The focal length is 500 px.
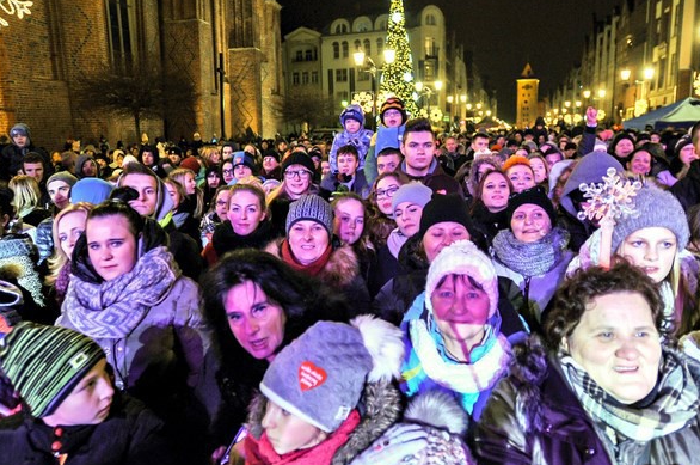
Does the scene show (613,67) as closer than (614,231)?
No

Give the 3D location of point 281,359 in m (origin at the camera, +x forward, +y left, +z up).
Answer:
(2.01, 0.27, -0.51)

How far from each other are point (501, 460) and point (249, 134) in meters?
26.1

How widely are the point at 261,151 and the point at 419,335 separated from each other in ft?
50.1

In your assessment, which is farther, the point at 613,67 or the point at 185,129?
the point at 613,67

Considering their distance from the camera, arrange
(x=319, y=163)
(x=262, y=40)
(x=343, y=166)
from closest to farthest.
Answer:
(x=343, y=166) → (x=319, y=163) → (x=262, y=40)

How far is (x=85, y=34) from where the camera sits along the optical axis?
20743mm

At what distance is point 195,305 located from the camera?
3.23m

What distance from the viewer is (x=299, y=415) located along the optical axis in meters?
1.91

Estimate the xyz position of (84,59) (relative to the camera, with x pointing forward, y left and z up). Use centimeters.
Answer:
(2072, 1074, 699)

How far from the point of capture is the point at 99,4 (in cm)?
2126

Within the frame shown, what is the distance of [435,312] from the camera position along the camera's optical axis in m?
2.45

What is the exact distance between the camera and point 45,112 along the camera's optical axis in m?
18.8

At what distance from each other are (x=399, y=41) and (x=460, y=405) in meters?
25.1

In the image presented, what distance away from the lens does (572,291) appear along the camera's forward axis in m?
1.96

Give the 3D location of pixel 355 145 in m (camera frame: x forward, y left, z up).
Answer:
(8.39, -0.09, 1.44)

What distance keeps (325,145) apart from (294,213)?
15.7 meters

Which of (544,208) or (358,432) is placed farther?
(544,208)

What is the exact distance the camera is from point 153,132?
27336mm

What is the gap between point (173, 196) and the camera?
19.8 ft

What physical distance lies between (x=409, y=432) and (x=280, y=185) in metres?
4.69

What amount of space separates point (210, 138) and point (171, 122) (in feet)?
8.58

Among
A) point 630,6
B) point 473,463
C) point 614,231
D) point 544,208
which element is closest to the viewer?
point 473,463
